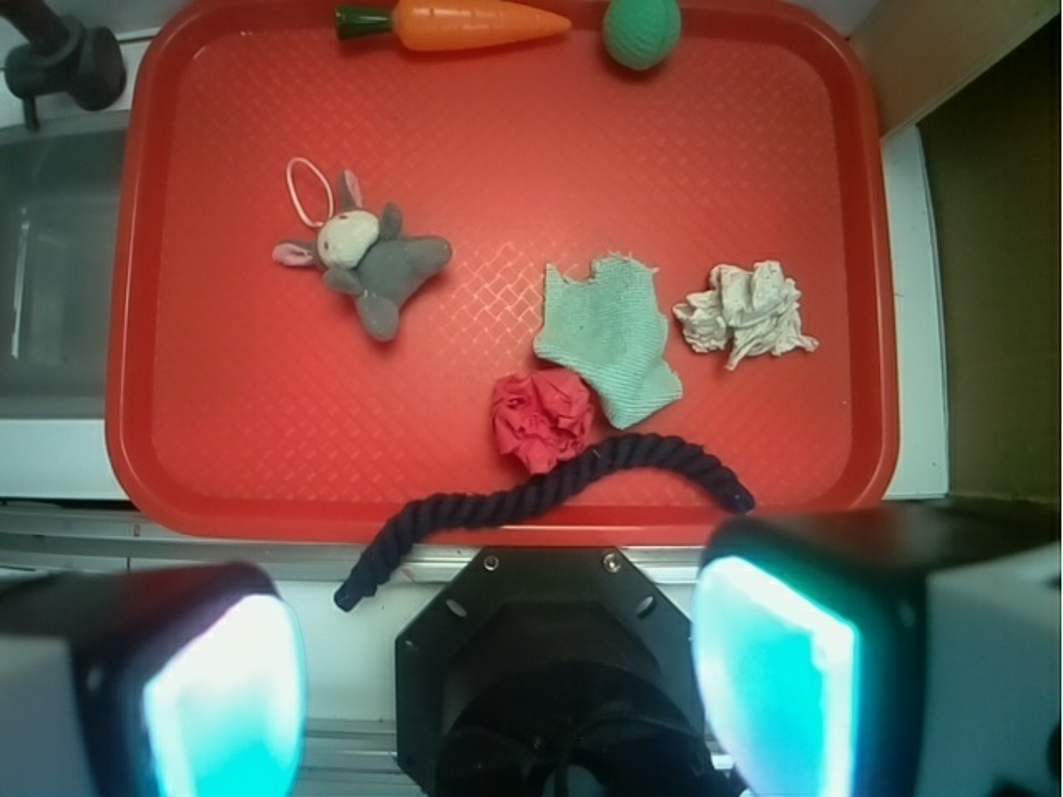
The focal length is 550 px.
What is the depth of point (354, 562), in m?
0.28
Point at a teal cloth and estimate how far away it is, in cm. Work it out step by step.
Pixel: (610, 337)
Edges: (589, 278), (620, 429)
Apparent span = √((620 − 589)² + (429 − 278)²) = 154 px
Physical span ≈ 7.9 cm
Distance from the camera = focal length × physical span / apparent span = 550 × 7.9 / 154 = 28.2 cm
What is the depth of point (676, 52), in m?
0.30
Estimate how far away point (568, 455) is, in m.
0.26
